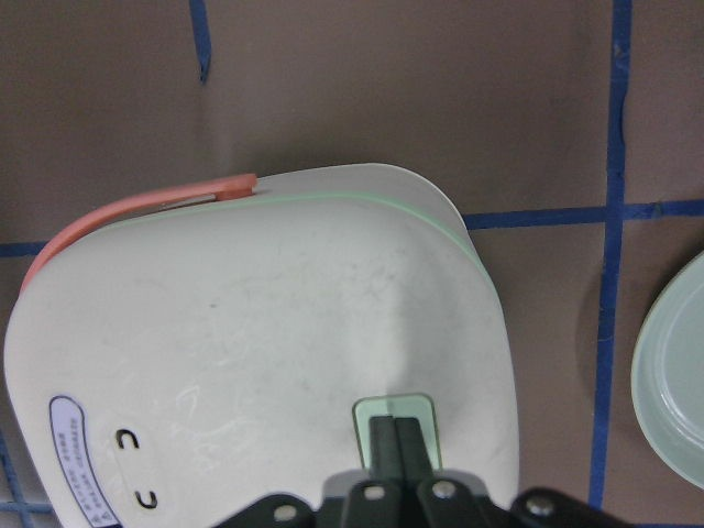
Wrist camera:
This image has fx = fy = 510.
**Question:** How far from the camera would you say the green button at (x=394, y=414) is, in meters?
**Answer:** 0.160 m.

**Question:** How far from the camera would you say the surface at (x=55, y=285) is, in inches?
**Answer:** 6.6 in.

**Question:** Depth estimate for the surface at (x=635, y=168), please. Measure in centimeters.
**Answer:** 30.0 cm.

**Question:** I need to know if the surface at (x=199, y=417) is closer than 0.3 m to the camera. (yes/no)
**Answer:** Yes.

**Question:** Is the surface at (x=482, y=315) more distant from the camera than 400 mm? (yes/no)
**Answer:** No.

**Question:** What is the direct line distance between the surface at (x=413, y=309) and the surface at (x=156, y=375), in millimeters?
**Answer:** 87 mm.

